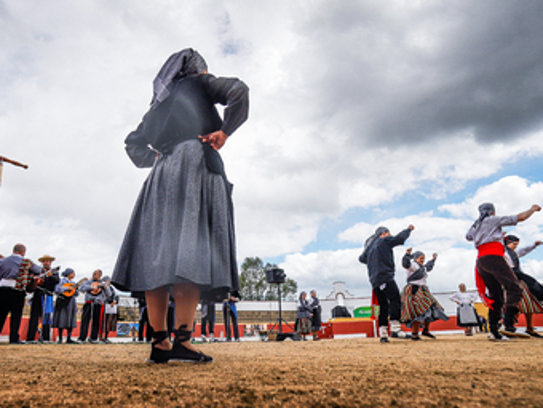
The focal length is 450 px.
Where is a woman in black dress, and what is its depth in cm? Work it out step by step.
Location: (182, 200)
Endpoints: (170, 360), (195, 53)
Span in the image = sqrt((195 - 170)^2 + (360 - 53)^2) = 308 px
Actual span: about 161.3 cm
Distance = focal length * actual span / span in the image = 450 * 161.3 / 308 = 235.7 cm
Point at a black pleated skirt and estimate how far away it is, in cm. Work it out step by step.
Location: (181, 229)
Endpoints: (170, 285), (197, 141)
Span in the image = sqrt((197 - 170)^2 + (285 - 141)^2) = 147 px
Actual span: about 74.8 cm
Distance = focal length * actual span / span in the image = 450 * 74.8 / 147 = 229.0 cm
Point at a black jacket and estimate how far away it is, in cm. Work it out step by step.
Location: (189, 116)
Endpoints: (126, 149), (246, 85)
Span in the image = sqrt((246 - 126)^2 + (149 - 85)^2) = 136 px
Actual span: about 75.1 cm
Distance = focal length * actual span / span in the image = 450 * 75.1 / 136 = 248.5 cm
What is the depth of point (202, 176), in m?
2.363
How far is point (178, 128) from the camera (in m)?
2.475
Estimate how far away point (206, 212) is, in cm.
231.5
